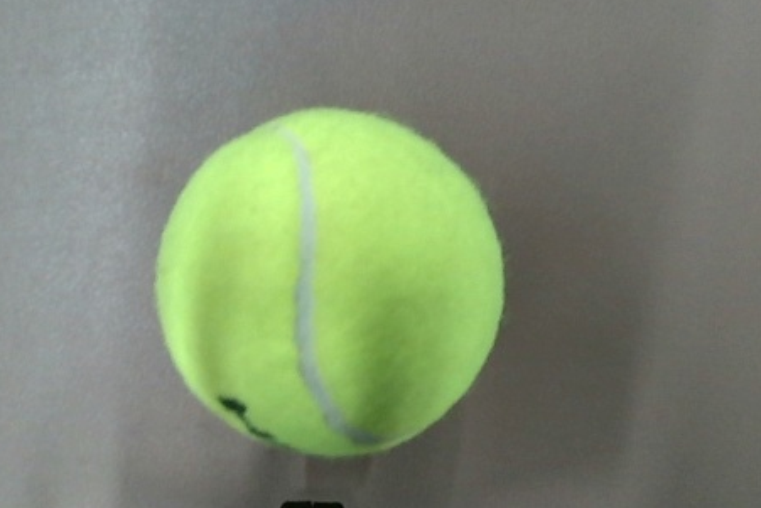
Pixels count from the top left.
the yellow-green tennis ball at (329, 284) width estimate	6.3 cm
